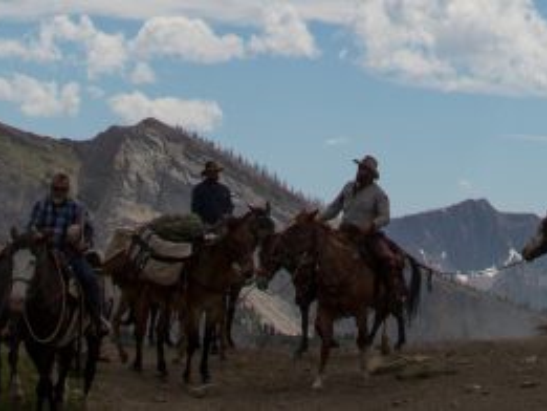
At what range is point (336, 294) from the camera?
2178cm

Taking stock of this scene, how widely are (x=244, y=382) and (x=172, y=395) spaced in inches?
62.5

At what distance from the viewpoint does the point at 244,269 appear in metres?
21.4

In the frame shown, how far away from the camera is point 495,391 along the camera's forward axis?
21.2 metres

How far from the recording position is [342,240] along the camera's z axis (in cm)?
2219

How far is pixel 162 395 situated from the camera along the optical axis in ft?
72.7

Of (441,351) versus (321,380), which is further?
(441,351)

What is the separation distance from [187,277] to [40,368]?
5750 millimetres

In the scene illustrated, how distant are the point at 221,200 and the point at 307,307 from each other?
180 inches

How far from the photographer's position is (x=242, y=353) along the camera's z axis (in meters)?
27.9

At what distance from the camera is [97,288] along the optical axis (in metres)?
17.3

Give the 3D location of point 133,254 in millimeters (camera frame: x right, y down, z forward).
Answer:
(-1935, 678, 23687)

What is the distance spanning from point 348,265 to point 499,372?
9.53 feet

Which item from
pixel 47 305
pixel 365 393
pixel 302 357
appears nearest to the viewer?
pixel 47 305

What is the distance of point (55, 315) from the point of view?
16492 mm

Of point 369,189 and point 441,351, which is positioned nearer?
point 369,189

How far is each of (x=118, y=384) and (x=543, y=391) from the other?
5.64 meters

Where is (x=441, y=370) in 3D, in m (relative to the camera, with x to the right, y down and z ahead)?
(2.29, 2.25, 23.67)

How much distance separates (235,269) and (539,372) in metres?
4.41

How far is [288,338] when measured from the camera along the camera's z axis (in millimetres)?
52193

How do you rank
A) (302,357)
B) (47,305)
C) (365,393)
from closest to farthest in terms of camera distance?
(47,305)
(365,393)
(302,357)

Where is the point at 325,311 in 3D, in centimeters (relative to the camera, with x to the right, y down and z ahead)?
(66, 134, 2183)

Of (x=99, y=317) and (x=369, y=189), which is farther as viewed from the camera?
(x=369, y=189)
